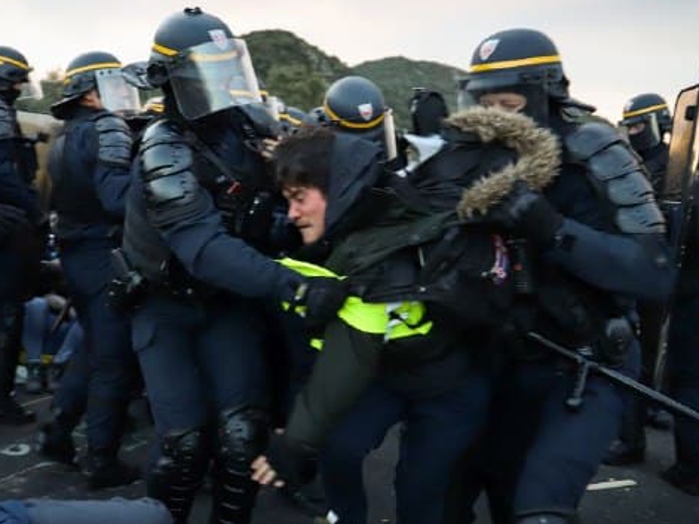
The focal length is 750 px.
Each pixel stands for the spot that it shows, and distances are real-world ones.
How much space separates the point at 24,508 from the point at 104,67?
105 inches

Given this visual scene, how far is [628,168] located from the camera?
2.40m

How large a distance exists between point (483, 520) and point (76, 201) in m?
2.61

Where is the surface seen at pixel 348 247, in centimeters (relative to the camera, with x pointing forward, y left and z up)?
(237, 1, 5)

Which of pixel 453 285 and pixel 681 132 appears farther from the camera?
pixel 681 132

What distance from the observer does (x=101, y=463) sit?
3559 mm

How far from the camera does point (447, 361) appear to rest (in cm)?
255

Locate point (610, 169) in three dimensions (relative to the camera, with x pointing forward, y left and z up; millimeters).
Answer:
(2398, -786, 278)

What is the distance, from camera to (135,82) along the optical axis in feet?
13.6

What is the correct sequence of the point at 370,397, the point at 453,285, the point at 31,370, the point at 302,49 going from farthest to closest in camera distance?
the point at 302,49, the point at 31,370, the point at 370,397, the point at 453,285

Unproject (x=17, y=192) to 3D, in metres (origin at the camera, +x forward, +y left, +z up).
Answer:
(4.38, 2.01, 0.43)

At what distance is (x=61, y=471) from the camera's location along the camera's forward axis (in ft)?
12.3

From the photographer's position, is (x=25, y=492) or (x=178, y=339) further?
(x=25, y=492)

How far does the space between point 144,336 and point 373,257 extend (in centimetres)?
106

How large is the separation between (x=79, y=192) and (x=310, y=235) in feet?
6.17

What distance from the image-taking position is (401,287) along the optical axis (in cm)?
225

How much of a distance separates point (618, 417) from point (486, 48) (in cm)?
129

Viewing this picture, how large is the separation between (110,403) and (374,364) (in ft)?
5.87

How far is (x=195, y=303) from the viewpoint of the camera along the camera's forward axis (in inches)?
111

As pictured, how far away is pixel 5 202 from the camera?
4407mm

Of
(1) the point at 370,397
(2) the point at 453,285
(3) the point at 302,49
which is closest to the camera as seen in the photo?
(2) the point at 453,285

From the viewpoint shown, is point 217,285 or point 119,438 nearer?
point 217,285

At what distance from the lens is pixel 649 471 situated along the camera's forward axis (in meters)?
4.49
